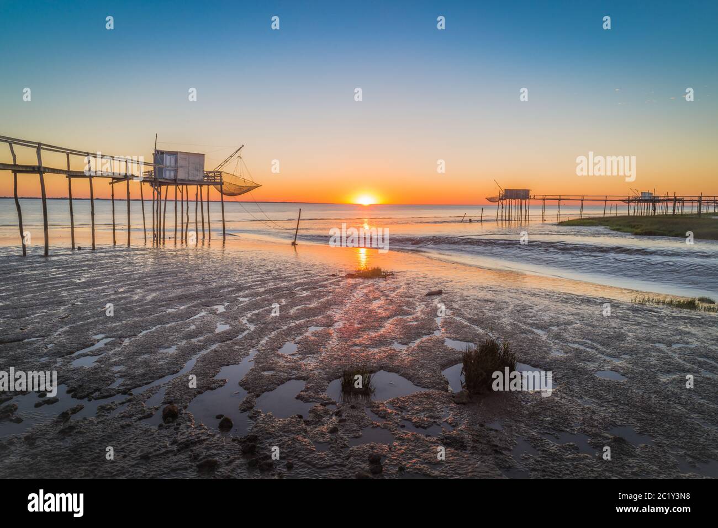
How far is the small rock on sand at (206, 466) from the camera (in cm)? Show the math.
Edge pixels: (196, 468), (219, 463)
True size ~ 23.5 cm
Apparent size = sqrt((219 - 196)**2 + (468 - 463)**2) = 24 px
Focal length ~ 390 px
Depth = focal length * true size / apparent size = 390 * 23.5 / 24 = 381.9 cm
